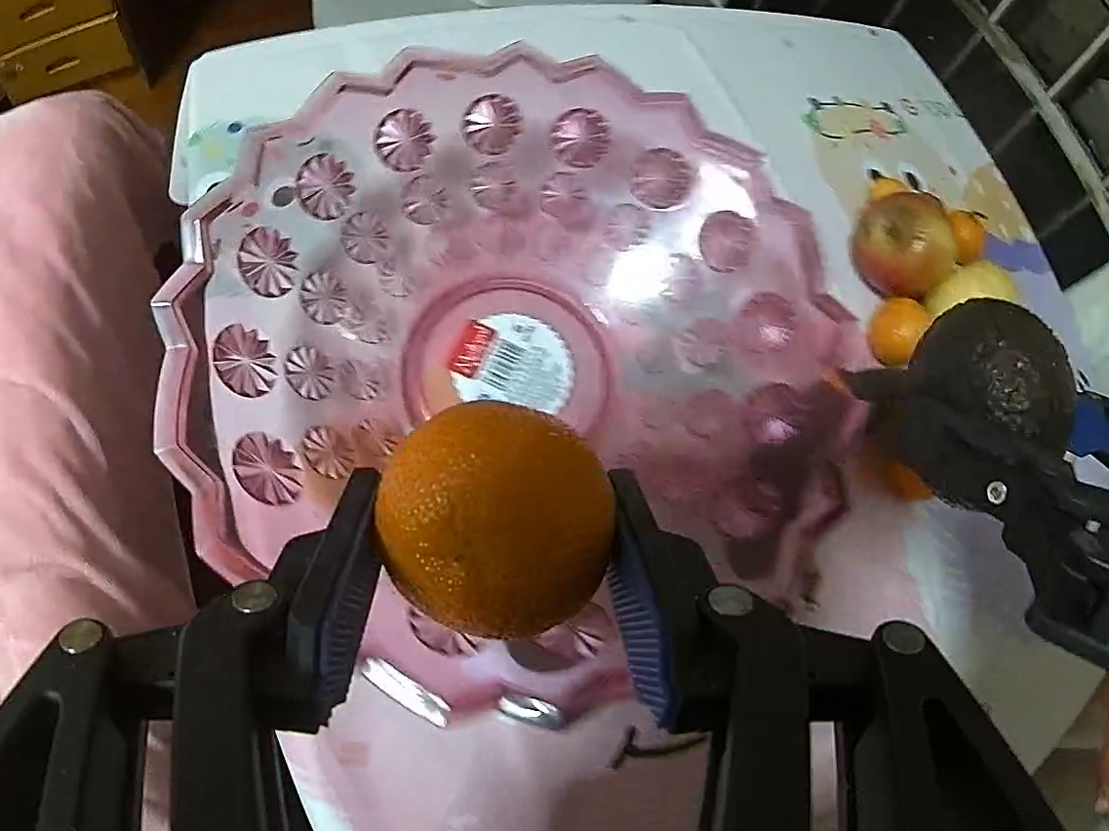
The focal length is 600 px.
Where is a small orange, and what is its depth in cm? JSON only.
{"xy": [495, 511], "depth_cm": 8.9}
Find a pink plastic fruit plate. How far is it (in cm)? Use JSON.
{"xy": [516, 225], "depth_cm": 28.7}
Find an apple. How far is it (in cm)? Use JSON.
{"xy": [901, 248], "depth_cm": 27.8}
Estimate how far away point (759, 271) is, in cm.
25.2
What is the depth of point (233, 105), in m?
0.32
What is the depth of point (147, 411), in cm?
47.0
